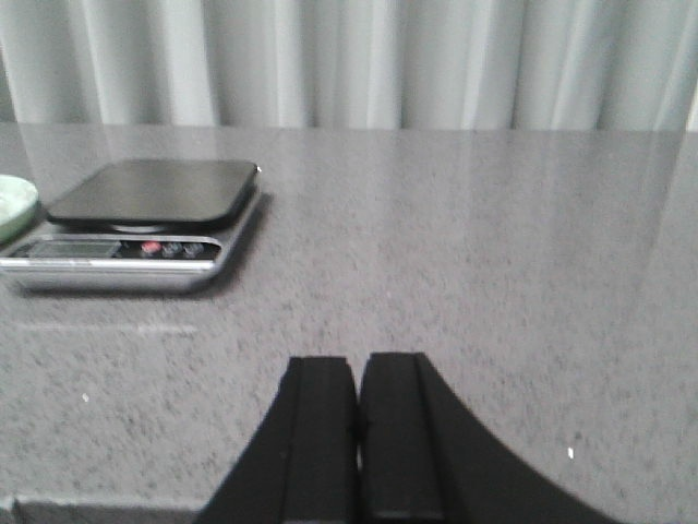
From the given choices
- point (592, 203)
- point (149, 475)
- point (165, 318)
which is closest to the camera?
point (149, 475)

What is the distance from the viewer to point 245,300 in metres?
0.345

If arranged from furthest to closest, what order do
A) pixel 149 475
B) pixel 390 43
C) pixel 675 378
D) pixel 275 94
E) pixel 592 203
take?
1. pixel 275 94
2. pixel 390 43
3. pixel 592 203
4. pixel 675 378
5. pixel 149 475

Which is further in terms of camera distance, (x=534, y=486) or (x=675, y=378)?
(x=675, y=378)

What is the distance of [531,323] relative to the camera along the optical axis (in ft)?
1.060

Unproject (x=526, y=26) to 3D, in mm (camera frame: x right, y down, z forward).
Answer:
(243, -299, 728)

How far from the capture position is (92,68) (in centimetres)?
78.4

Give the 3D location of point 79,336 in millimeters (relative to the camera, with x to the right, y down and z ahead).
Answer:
(-153, 50, 311)

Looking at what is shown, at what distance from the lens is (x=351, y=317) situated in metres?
0.329

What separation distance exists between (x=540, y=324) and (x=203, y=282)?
0.213 meters

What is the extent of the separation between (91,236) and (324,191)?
226 millimetres

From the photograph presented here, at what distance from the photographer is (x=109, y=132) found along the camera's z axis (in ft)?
2.464

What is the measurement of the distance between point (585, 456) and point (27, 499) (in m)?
0.229

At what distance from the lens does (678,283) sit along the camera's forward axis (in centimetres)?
36.9

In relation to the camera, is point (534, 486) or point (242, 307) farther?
point (242, 307)

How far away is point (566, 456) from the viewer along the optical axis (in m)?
0.232

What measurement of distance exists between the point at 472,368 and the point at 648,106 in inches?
25.43

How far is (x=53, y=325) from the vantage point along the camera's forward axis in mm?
321

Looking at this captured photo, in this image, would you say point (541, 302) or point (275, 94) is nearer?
point (541, 302)

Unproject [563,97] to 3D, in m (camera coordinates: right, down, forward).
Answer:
(0.302, -0.210, 0.751)

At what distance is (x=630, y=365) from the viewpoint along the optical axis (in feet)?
0.947

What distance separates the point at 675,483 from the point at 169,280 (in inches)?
11.09

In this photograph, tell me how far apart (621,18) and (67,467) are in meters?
0.789
